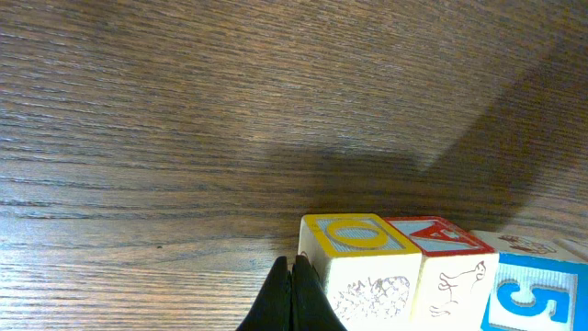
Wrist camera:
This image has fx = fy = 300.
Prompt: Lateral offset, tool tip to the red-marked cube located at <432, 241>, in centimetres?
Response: Should be 4.6 cm right.

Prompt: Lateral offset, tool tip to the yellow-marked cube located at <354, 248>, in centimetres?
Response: Should be 1.8 cm right.

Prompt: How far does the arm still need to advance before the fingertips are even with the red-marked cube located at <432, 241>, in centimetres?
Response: I'd say 0.6 cm.

